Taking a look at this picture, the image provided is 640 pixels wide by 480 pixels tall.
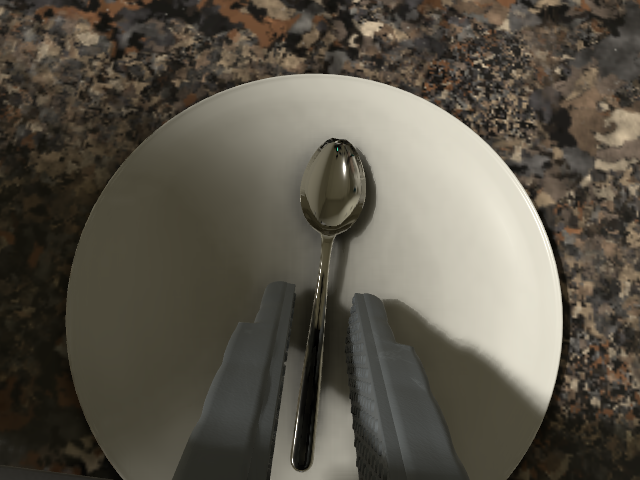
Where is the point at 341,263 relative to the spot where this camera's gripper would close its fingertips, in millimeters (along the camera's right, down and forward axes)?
(9, -20, 22)

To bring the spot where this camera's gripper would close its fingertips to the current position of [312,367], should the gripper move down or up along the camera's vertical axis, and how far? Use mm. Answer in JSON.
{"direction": "down", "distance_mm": 21}

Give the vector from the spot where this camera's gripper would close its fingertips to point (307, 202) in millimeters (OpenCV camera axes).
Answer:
(-6, -47, 21)

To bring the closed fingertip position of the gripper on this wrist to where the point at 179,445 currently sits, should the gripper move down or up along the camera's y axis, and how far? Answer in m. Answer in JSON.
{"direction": "down", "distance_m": 0.049}

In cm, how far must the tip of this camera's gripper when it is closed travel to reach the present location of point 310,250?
3.4

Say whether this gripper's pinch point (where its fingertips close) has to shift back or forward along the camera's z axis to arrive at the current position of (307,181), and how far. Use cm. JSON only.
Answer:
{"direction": "forward", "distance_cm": 2.3}

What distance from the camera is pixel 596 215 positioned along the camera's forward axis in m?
0.25

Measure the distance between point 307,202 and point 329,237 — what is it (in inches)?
0.83

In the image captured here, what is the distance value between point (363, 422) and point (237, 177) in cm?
13.2

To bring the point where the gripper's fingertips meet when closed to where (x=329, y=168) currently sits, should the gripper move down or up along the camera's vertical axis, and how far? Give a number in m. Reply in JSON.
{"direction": "up", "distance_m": 0.062}

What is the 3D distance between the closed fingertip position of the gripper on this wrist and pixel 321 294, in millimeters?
10

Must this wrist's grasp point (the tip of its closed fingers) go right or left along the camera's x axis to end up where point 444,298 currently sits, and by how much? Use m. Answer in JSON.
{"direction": "right", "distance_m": 0.054}

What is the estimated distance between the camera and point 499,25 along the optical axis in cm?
27.2

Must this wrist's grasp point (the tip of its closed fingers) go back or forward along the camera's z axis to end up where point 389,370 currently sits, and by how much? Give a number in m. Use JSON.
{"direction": "back", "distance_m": 0.066}

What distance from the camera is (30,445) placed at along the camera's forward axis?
0.679 feet

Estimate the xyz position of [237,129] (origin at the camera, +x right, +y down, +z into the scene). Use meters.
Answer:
(-0.037, -0.050, 0.233)

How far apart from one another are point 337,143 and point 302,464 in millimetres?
135

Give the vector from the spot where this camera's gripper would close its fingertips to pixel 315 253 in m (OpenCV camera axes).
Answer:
(-0.002, -0.024, 0.022)

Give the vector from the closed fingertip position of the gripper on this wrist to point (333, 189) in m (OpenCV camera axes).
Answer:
(0.006, -0.053, 0.028)

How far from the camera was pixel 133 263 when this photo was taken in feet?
0.71
